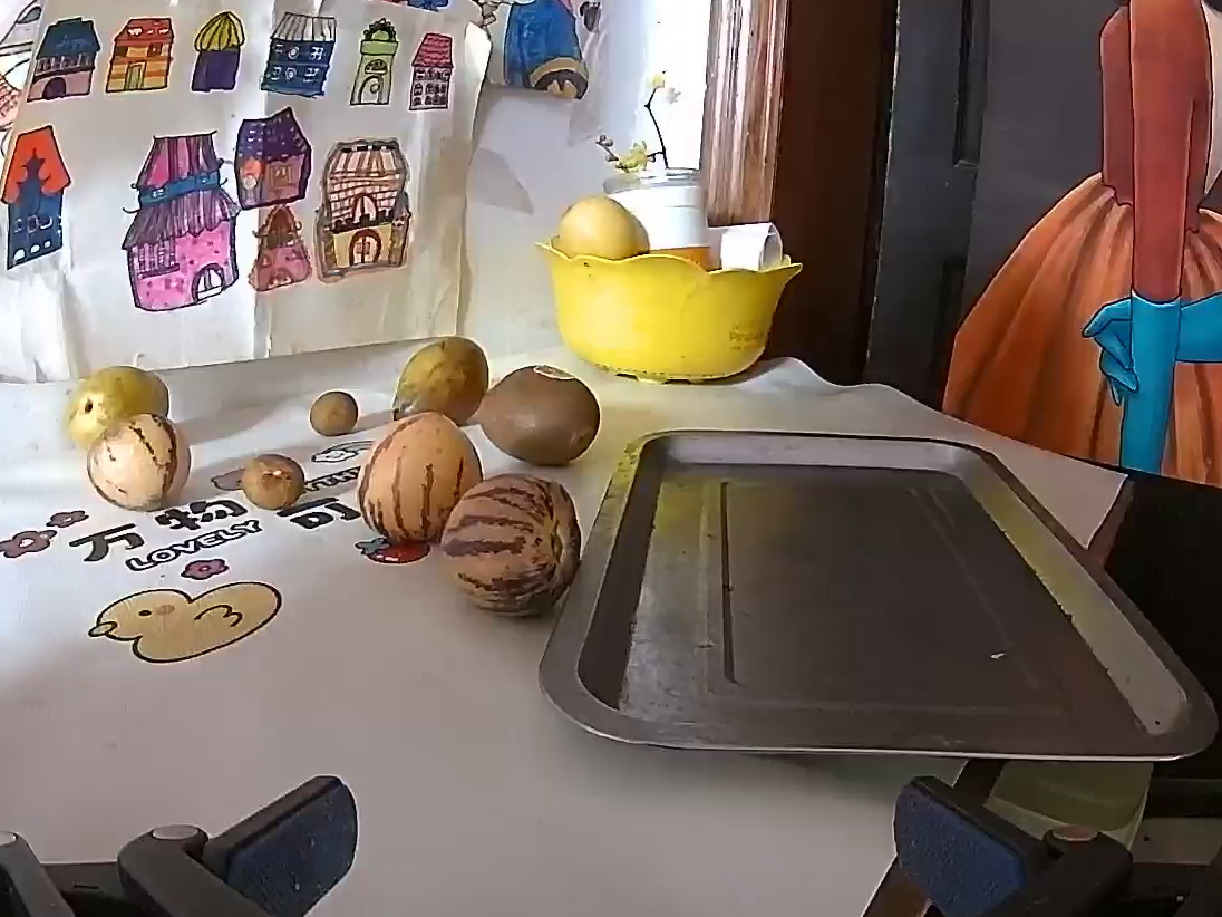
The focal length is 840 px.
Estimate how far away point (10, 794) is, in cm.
17.4
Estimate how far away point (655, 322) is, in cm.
58.2
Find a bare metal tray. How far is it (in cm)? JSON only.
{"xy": [773, 592], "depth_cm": 31.0}
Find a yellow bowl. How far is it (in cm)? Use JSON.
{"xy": [656, 316], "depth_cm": 57.8}
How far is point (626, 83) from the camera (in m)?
0.666
